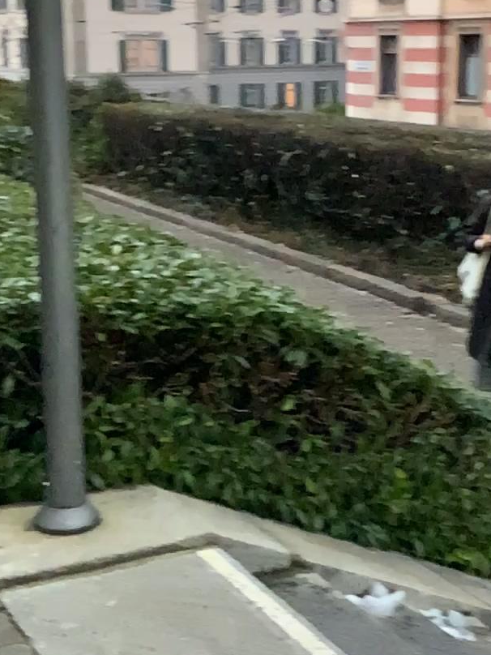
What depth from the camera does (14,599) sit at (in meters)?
3.67

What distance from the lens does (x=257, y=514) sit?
458cm

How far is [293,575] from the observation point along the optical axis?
4.12 meters

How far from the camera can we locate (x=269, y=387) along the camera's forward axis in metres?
4.81

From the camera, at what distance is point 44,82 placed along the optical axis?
376cm

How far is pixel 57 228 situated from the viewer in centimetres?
390

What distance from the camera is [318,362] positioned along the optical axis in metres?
4.82
